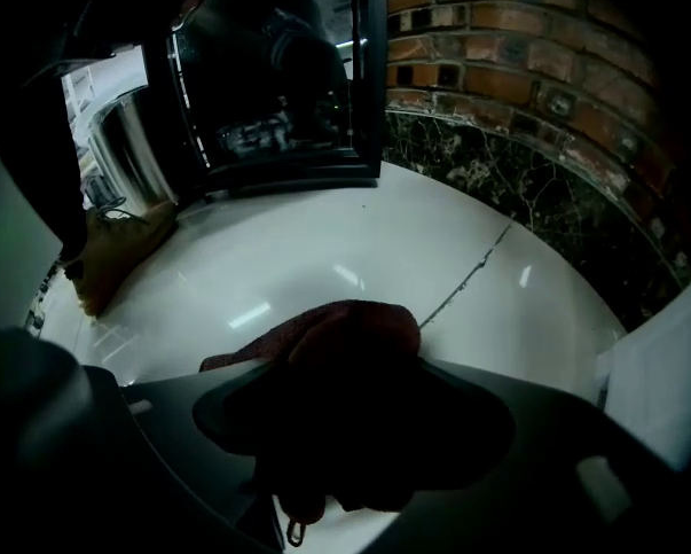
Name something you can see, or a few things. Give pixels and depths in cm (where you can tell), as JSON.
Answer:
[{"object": "tan boot", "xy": [116, 255]}, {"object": "dark red cloth", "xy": [350, 335], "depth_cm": 8.6}]

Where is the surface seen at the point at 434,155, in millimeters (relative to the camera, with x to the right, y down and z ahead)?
(173, -235, 271)

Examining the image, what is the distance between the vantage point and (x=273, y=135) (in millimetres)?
222

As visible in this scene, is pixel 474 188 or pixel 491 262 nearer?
pixel 491 262

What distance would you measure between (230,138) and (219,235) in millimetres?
179

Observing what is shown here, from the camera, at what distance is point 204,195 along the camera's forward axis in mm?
299

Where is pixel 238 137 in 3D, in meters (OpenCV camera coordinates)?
(-0.182, -0.238, 0.218)

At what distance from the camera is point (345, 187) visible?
27.9cm

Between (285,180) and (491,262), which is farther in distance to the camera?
(285,180)

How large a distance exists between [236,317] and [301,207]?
0.590 feet

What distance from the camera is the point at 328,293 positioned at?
150 millimetres

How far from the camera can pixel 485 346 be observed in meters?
0.109

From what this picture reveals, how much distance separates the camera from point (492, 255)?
0.167m

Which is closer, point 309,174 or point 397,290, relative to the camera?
point 397,290

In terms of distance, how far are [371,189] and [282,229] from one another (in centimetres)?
16.2

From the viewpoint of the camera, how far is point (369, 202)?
242mm

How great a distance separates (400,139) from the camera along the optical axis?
1.014 ft

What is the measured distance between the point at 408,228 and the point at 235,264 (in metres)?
0.210
